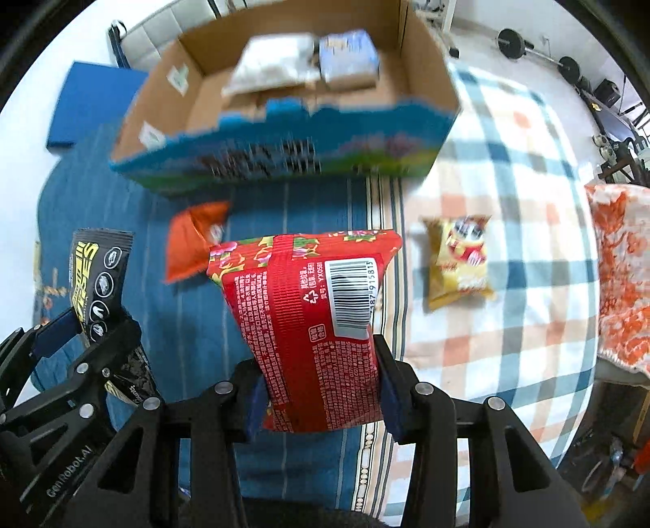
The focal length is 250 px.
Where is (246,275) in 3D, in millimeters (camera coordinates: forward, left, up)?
(85, 27, 0)

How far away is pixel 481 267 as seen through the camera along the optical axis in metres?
0.21

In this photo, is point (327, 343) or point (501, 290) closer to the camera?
point (327, 343)

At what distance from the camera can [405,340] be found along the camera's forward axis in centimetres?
23.6

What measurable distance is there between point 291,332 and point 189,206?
11.14 inches

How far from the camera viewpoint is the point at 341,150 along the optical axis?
21.0cm

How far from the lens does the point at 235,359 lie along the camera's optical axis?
0.859ft

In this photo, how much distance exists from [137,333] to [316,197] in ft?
0.72

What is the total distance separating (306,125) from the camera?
0.17 metres

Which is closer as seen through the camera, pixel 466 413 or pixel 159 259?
pixel 466 413

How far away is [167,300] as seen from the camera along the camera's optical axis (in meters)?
0.28

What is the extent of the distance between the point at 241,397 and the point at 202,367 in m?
0.24

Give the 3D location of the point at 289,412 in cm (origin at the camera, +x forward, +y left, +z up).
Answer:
(9.7, 1.5, -6.0)

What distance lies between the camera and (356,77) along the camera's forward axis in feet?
0.78

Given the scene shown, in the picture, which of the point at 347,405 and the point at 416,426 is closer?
the point at 416,426

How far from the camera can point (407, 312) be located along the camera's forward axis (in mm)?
238

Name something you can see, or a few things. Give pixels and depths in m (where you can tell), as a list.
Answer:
- red packet (305, 325): 0.084 m
- yellow bag (459, 260): 0.210 m
- blue cloth (171, 325): 0.276 m
- orange bag (191, 244): 0.241 m
- plaid sheet (528, 163)

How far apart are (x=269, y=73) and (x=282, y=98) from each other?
0.04 metres
